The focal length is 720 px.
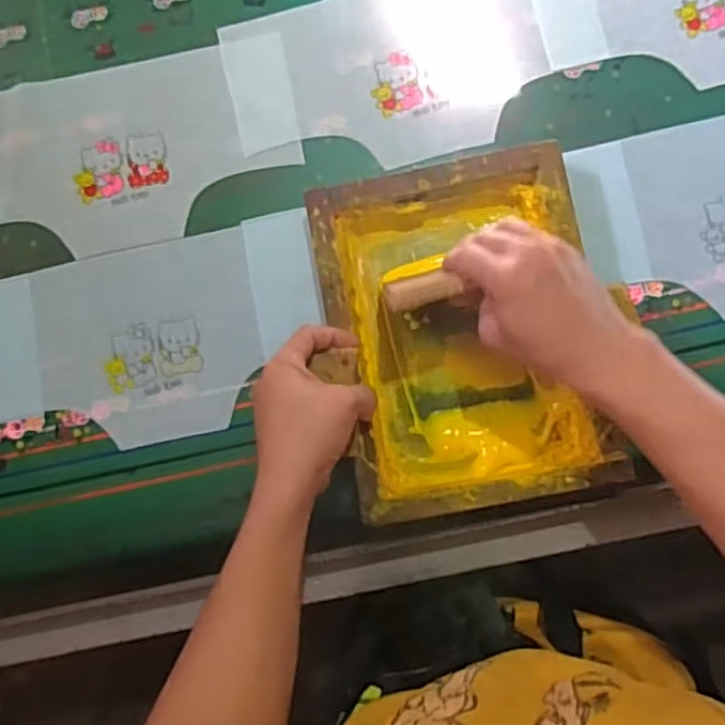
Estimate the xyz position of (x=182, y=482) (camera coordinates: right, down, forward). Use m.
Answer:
(-0.154, 0.103, 0.611)

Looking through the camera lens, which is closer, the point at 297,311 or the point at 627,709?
the point at 627,709

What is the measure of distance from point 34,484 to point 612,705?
0.468 m

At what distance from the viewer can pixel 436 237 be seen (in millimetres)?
604

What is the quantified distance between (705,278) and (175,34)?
1.653 ft

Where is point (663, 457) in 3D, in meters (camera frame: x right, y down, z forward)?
(0.181, 0.057, 0.430)

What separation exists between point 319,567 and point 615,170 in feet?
1.327

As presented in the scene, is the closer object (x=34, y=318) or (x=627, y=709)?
(x=627, y=709)

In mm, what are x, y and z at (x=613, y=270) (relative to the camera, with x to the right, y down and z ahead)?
(207, -76, 590)

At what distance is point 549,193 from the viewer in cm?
56.0

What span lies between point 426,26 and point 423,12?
0.042 ft

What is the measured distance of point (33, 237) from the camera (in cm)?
62.9

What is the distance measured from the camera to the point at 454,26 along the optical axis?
2.058 ft

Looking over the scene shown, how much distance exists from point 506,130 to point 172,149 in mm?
292

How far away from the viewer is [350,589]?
22.51 inches

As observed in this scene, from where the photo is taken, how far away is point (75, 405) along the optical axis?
1.993 ft

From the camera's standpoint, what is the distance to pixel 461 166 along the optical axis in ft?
1.854

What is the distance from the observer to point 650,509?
56.2 centimetres

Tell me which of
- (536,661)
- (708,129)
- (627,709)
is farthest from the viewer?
(708,129)

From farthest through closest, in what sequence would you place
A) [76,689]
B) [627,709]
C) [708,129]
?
[76,689] → [708,129] → [627,709]

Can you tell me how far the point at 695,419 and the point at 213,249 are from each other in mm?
397

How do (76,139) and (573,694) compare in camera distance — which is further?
(76,139)

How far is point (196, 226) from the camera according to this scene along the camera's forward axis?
2.036ft
